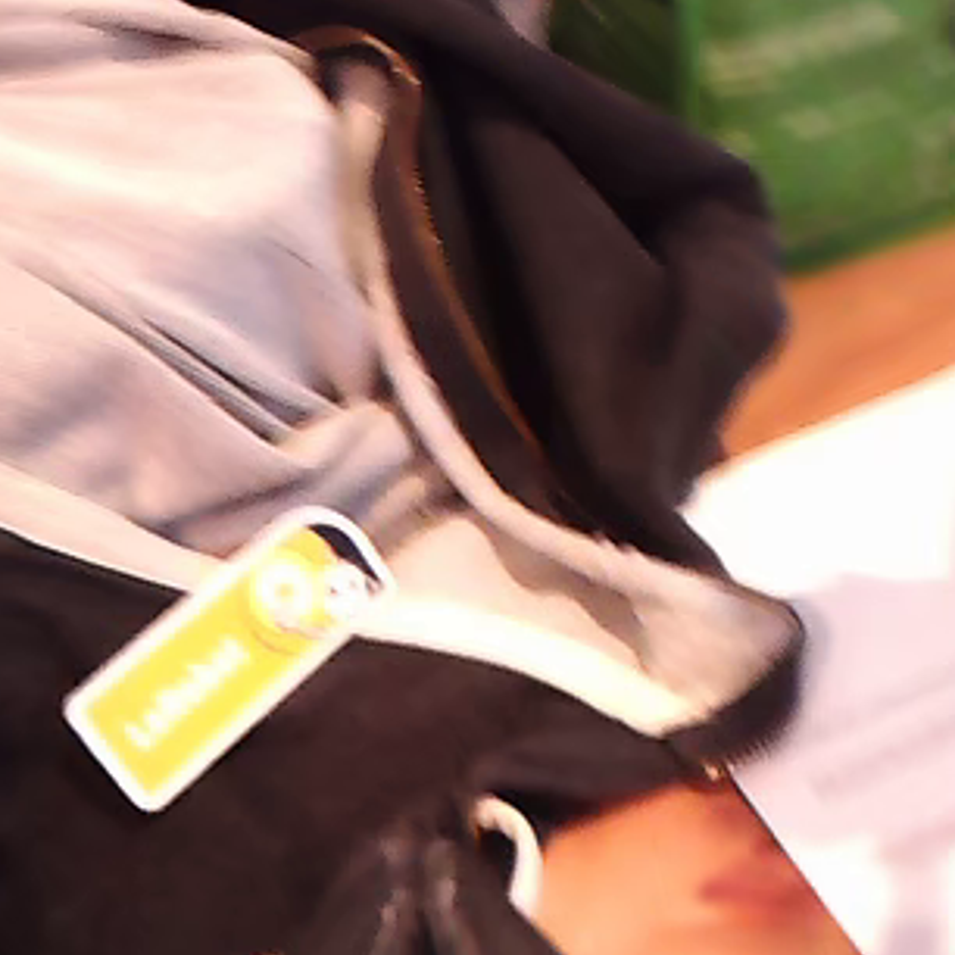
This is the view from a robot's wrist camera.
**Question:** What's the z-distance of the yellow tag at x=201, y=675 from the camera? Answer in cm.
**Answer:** Maybe 37.5 cm.

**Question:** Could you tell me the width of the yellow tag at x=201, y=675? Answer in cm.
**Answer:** It's about 3.9 cm across.

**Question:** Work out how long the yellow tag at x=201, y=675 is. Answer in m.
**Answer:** Estimated 0.100 m.

